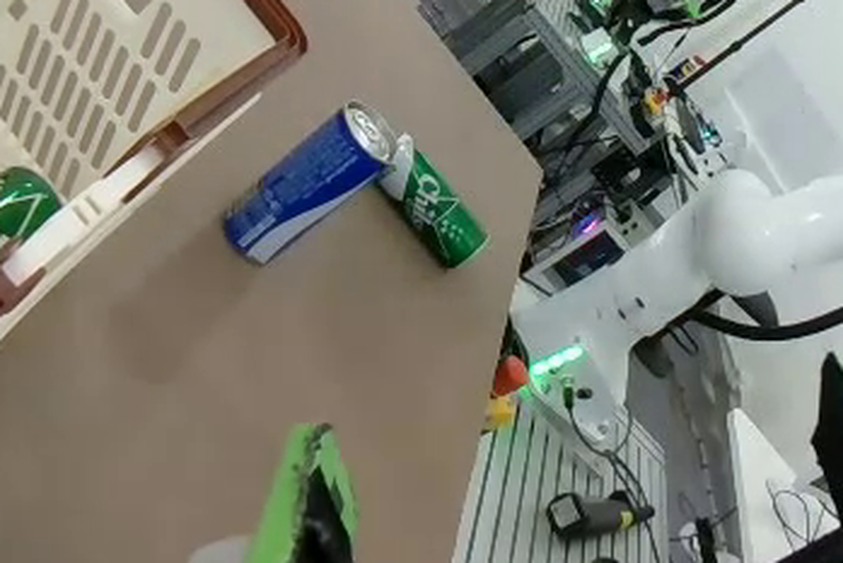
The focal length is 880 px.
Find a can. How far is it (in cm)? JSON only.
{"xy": [349, 151], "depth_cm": 56.1}
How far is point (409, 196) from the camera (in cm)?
82.1
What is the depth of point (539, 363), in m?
1.13
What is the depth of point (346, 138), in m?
0.56
